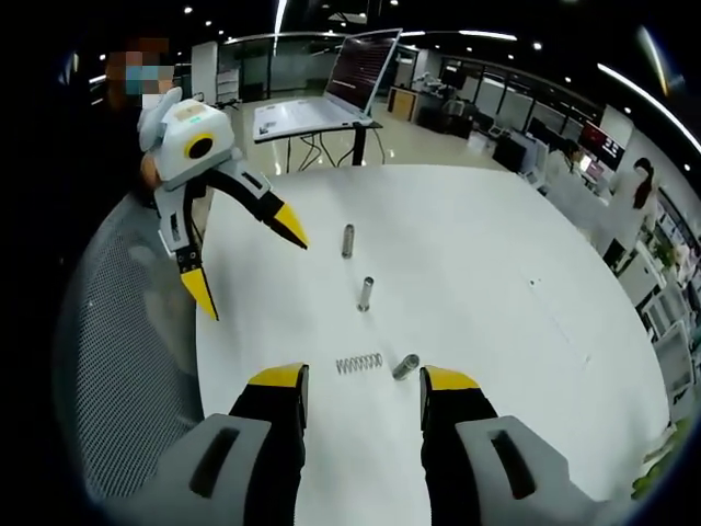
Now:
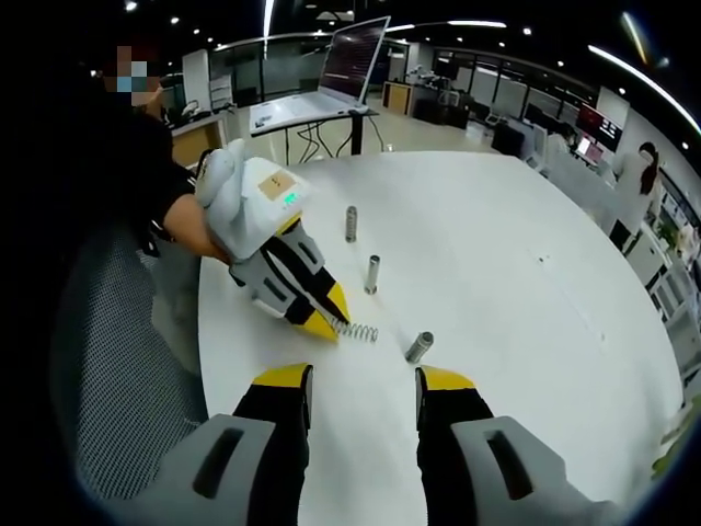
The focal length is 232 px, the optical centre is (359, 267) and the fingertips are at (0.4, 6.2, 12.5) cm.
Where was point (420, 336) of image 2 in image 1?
[406, 358]
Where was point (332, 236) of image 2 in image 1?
[329, 248]
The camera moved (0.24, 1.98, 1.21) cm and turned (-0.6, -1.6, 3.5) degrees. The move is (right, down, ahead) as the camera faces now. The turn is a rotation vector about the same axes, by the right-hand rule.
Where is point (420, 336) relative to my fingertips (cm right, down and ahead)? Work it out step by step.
Match in image 1: (406, 358)
Lens distortion: too large to triangulate
Depth ≈ 20.5 cm
Right of the camera ≈ 5.6 cm
Down from the camera ≈ 6.4 cm
Offset = (right, down, depth) - fingertips = (5.6, 6.4, 20.5) - (0.4, 6.2, 12.5) = (5.2, 0.2, 8.0) cm
Between the fingers? no
